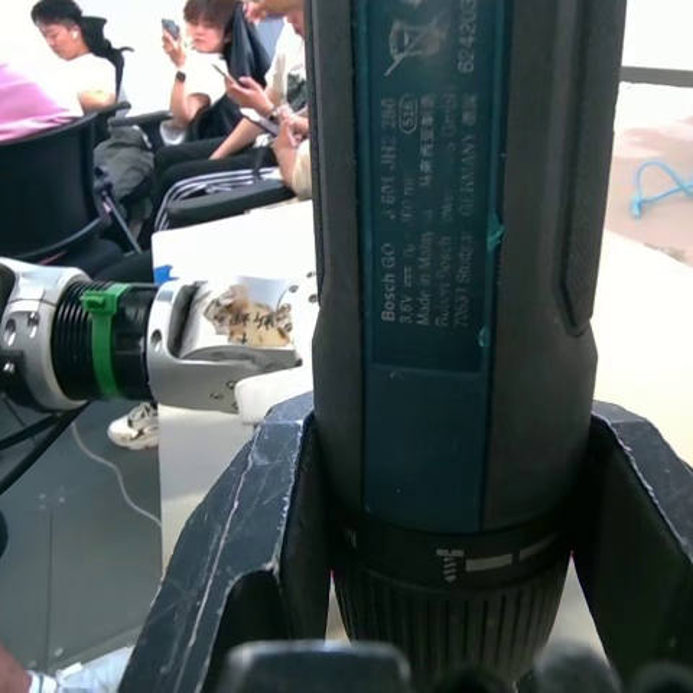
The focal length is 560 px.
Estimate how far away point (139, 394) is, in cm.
26.5
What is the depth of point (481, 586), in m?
0.07
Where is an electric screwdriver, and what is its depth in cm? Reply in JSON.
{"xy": [459, 188], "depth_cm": 5.8}
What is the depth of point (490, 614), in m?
0.07
